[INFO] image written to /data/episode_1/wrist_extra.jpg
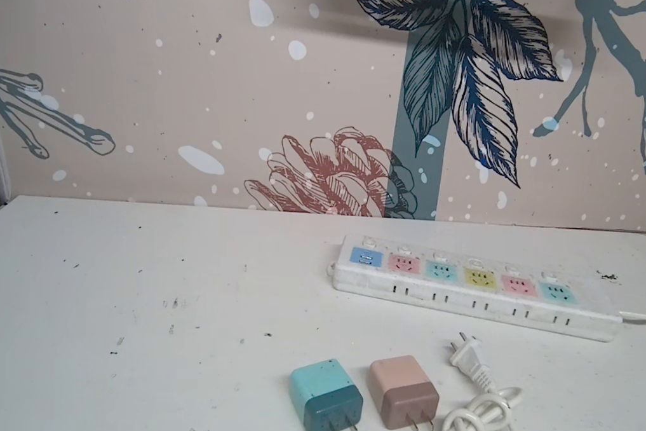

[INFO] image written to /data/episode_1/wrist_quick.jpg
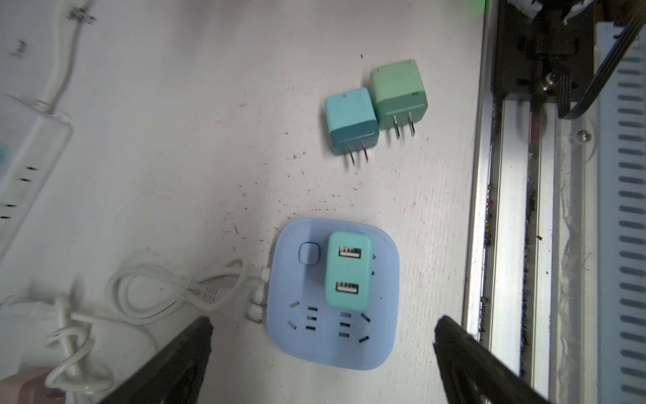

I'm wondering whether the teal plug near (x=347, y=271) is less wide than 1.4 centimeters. no
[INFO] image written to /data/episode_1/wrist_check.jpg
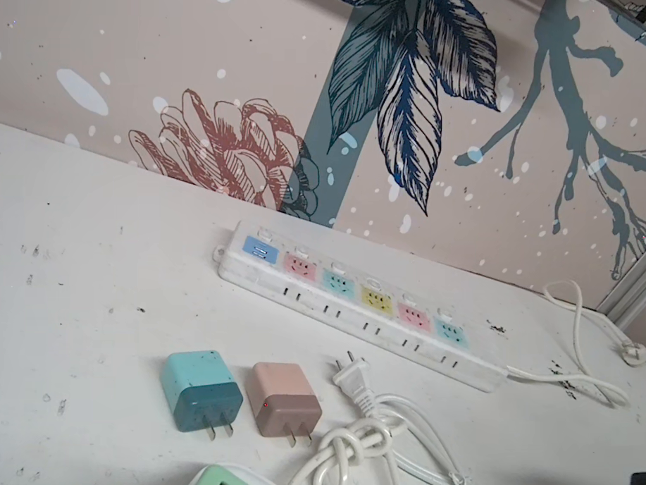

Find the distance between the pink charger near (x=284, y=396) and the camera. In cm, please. 32.5
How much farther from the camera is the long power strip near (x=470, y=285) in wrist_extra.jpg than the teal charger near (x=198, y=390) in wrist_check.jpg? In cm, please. 15.2
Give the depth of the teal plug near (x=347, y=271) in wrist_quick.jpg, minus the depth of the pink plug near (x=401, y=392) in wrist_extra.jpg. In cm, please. -18.9
